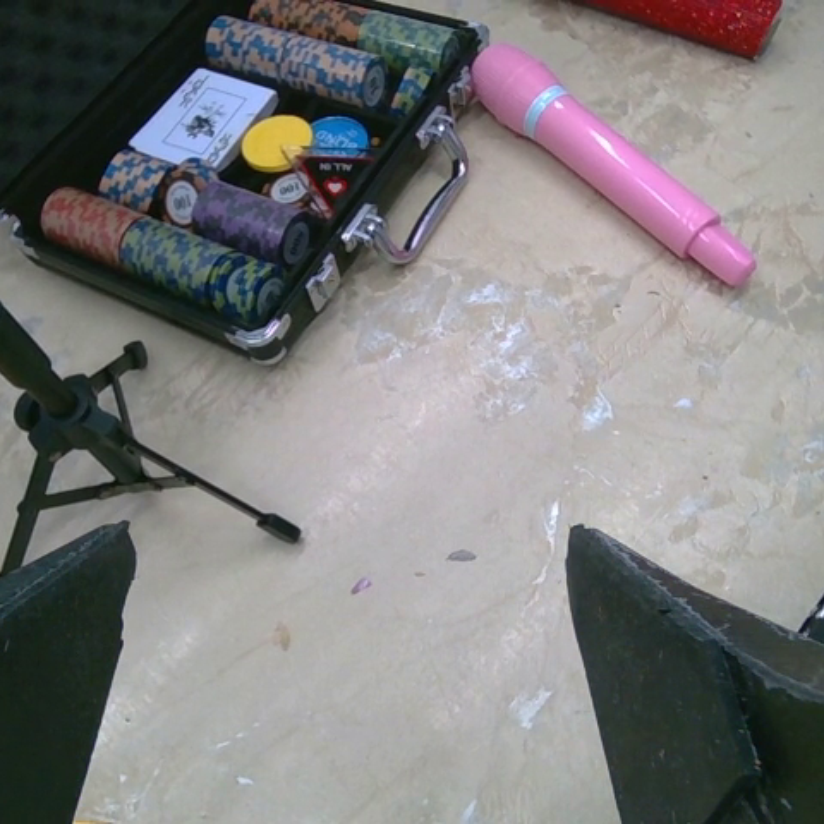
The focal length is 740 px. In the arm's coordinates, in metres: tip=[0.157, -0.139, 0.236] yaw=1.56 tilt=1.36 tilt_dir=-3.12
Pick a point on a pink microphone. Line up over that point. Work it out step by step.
Pink microphone: pixel (526, 98)
Spot straight below the gripper: (430, 710)
Error right in the image ≈ 0.075 m
Error up in the image ≈ 0.368 m
Image right, in the arm's axes = (cos(yaw), sin(yaw)) = (cos(1.56), sin(1.56)) = (0.011, 1.000)
Image up, in the arm's axes = (-sin(yaw), cos(yaw)) = (-1.000, 0.011)
Move = error right × image right + error up × image up = 0.075 × (0.011, 1.000) + 0.368 × (-1.000, 0.011) = (-0.367, 0.079) m
New position = tip + move = (0.157, -0.139) + (-0.367, 0.079) = (-0.210, -0.060) m
Length of the move = √((-0.367)² + 0.079²) = 0.375 m
Lined up before the move (within 0.02 m)? 0.375 ≥ 0.02, so no
